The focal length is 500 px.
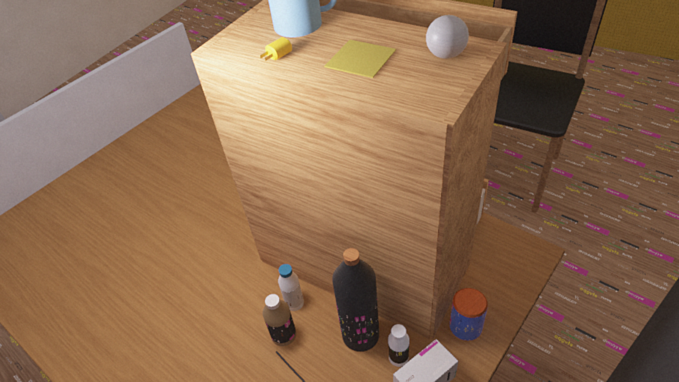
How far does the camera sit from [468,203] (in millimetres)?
1002

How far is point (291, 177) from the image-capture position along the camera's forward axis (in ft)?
3.29

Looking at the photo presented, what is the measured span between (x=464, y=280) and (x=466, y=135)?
0.57 meters

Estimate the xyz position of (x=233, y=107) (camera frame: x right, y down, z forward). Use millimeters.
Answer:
(-198, -157, 942)

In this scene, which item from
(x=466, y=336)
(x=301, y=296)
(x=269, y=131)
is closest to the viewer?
(x=269, y=131)

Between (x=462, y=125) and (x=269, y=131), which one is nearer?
(x=462, y=125)

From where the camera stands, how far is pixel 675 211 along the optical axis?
7.106 feet

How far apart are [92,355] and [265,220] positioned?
528 millimetres

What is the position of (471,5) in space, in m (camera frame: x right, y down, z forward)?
(0.256, -0.359, 0.976)

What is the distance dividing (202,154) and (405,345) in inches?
38.26

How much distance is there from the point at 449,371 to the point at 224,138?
66.3cm

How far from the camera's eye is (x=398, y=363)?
1105mm

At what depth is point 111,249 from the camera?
142.8cm

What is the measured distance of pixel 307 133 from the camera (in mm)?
880

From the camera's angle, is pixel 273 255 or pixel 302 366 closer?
pixel 302 366

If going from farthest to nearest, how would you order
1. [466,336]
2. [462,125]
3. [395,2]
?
[466,336]
[395,2]
[462,125]

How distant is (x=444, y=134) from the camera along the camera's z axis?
720 millimetres

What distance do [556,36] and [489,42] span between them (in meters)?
1.42

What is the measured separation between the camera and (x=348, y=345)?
3.759 feet

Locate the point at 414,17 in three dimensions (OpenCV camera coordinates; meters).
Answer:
(0.155, -0.360, 1.043)

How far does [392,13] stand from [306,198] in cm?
43.2

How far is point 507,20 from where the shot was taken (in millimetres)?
955
